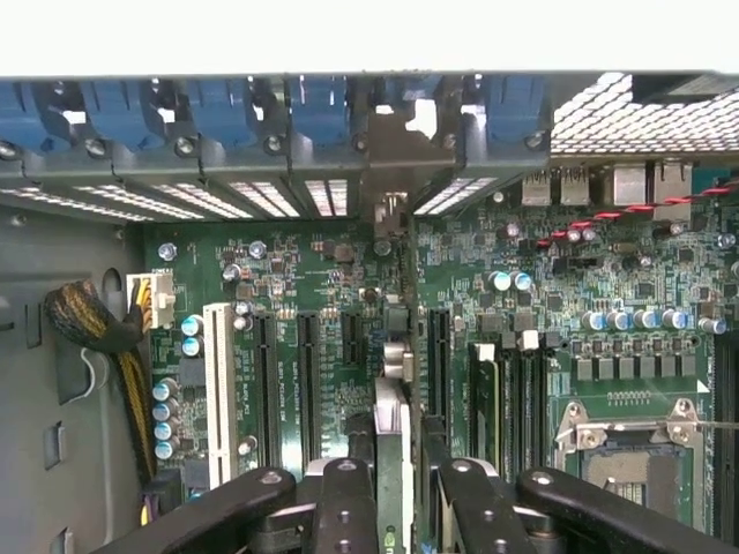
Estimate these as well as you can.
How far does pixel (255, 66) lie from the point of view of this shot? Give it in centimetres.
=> It's roughly 6.4 cm from the lens.
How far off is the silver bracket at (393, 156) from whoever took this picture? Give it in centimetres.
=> Approximately 10.8 cm.
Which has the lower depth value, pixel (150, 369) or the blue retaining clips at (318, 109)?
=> Looks like the blue retaining clips at (318, 109).
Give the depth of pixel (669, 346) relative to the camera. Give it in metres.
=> Looks like 0.223 m.
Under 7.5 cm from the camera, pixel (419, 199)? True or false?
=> False.
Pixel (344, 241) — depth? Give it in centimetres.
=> Roughly 21.4 cm from the viewpoint.
